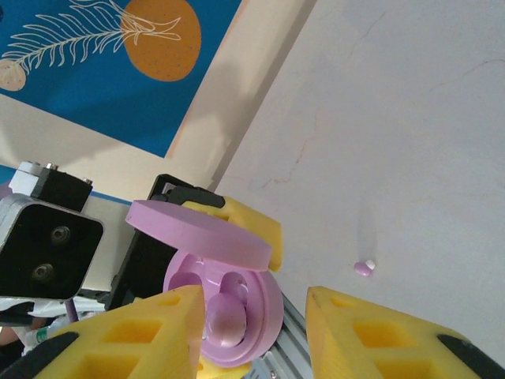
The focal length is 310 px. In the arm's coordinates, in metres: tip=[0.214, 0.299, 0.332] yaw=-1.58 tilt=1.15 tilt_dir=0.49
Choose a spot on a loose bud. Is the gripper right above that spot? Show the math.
Loose bud: at (363, 268)
Going straight down, the gripper lands at: (500, 333)
Offset right in the picture ≈ -0.121 m
Offset up in the picture ≈ 0.077 m
Picture right, in the arm's axes = (cos(yaw), sin(yaw)) = (cos(-1.58), sin(-1.58)) = (-0.009, -1.000)
Picture up, in the arm's axes = (-sin(yaw), cos(yaw)) = (1.000, -0.009)
Move = offset right · picture right + offset up · picture up = -0.121 · (-0.009, -1.000) + 0.077 · (1.000, -0.009) = (0.078, 0.120) m
Target = tip + move = (0.214, 0.299) + (0.078, 0.120) = (0.292, 0.419) m
Distance to move = √(0.078² + 0.120²) = 0.143 m
Lined up (within 0.02 m)? 0.143 ≥ 0.02, so no
